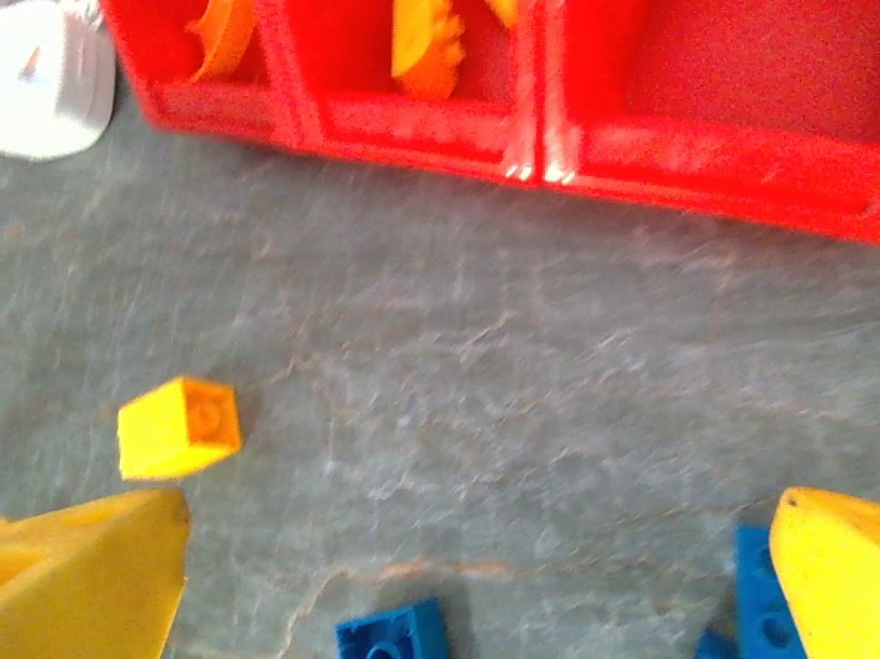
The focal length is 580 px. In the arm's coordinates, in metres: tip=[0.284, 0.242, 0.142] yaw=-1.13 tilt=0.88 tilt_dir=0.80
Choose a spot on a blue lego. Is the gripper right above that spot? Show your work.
Blue lego: at (406, 633)
Going straight down, the gripper lands at: (620, 514)
Gap right in the picture ≈ -0.074 m
Gap up in the picture ≈ -0.039 m
Picture right, in the arm's axes = (cos(yaw), sin(yaw)) = (cos(-1.13), sin(-1.13)) = (0.427, -0.904)
Picture up, in the arm's axes = (-sin(yaw), cos(yaw)) = (0.904, 0.427)
Move = gap right × picture right + gap up × picture up = -0.074 × (0.427, -0.904) + (-0.039) × (0.904, 0.427) = (-0.067, 0.050) m
Goal = tip + move = (0.284, 0.242) + (-0.067, 0.050) = (0.217, 0.292) m
Distance to move = √((-0.067)² + 0.050²) = 0.084 m
Lined up (within 0.02 m)? 0.084 ≥ 0.02, so no
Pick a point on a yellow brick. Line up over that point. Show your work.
Yellow brick: at (180, 428)
Going straight down, the gripper lands at: (620, 514)
Gap right in the picture ≈ -0.176 m
Gap up in the picture ≈ 0.034 m
Picture right, in the arm's axes = (cos(yaw), sin(yaw)) = (cos(-1.13), sin(-1.13)) = (0.427, -0.904)
Picture up, in the arm's axes = (-sin(yaw), cos(yaw)) = (0.904, 0.427)
Move = gap right × picture right + gap up × picture up = -0.176 × (0.427, -0.904) + 0.034 × (0.904, 0.427) = (-0.044, 0.174) m
Goal = tip + move = (0.284, 0.242) + (-0.044, 0.174) = (0.240, 0.416) m
Distance to move = √((-0.044)² + 0.174²) = 0.179 m
Lined up before moving (within 0.02 m)? 0.179 ≥ 0.02, so no
